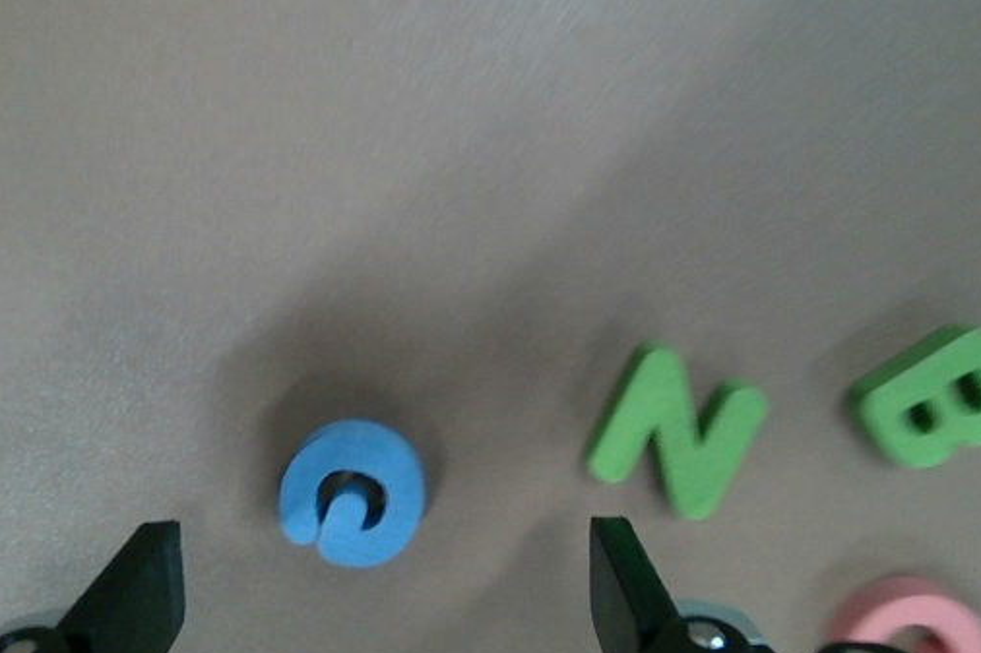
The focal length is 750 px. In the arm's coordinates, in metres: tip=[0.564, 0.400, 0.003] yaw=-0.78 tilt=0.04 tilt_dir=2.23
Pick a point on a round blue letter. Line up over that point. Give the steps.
Round blue letter: pixel (353, 493)
Spot straight below the gripper: (386, 531)
Offset right in the image ≈ -0.008 m
Offset up in the image ≈ 0.008 m
Image right, in the arm's axes = (cos(yaw), sin(yaw)) = (cos(-0.78), sin(-0.78)) = (0.711, -0.703)
Image up, in the arm's axes = (-sin(yaw), cos(yaw)) = (0.703, 0.711)
Move = offset right · image right + offset up · image up = -0.008 · (0.711, -0.703) + 0.008 · (0.703, 0.711) = (0.000, 0.011) m
New position = tip + move = (0.564, 0.400) + (0.000, 0.011) = (0.564, 0.411) m
Length of the move = √(0.000² + 0.011²) = 0.011 m
Lined up already (within 0.02 m)? 0.011 < 0.02, so yes
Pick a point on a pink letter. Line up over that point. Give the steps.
Pink letter: pixel (916, 621)
Spot straight below the gripper: (386, 531)
Offset right in the image ≈ 0.119 m
Offset up in the image ≈ -0.024 m
Image right, in the arm's axes = (cos(yaw), sin(yaw)) = (cos(-0.78), sin(-0.78)) = (0.711, -0.703)
Image up, in the arm's axes = (-sin(yaw), cos(yaw)) = (0.703, 0.711)
Move = offset right · image right + offset up · image up = 0.119 · (0.711, -0.703) + (-0.024) · (0.703, 0.711) = (0.068, -0.101) m
New position = tip + move = (0.564, 0.400) + (0.068, -0.101) = (0.632, 0.299) m
Length of the move = √(0.068² + (-0.101)²) = 0.122 m
Lined up already (within 0.02 m)? 0.122 ≥ 0.02, so no
